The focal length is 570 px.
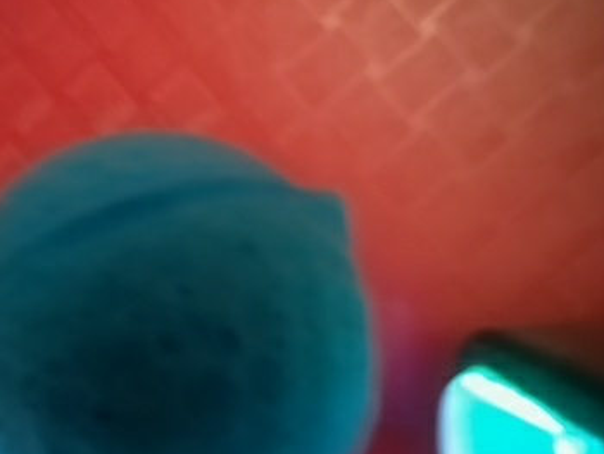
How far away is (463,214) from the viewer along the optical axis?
0.08 metres

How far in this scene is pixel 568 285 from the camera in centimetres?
8.4

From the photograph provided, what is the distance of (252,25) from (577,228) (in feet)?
0.18

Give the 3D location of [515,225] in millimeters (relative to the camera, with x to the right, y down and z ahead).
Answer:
(30, 0, 84)

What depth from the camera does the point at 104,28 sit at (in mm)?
80

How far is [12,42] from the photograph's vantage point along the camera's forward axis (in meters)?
0.08

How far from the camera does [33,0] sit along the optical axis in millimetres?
78

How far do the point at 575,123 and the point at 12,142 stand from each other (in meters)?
0.08

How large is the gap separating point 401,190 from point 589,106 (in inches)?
1.14

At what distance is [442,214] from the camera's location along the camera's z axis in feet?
0.27

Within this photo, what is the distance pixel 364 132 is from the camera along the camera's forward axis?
83mm

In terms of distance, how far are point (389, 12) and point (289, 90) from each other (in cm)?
1.8

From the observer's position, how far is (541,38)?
0.08 m

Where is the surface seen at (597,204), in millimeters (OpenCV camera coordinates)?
(42, -3, 84)

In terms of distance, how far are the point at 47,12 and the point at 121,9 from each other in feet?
0.04

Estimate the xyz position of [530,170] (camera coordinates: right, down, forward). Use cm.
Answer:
(3.2, -0.8, 8.3)

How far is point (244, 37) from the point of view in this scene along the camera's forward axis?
0.266 ft

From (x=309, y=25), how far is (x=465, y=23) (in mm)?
22
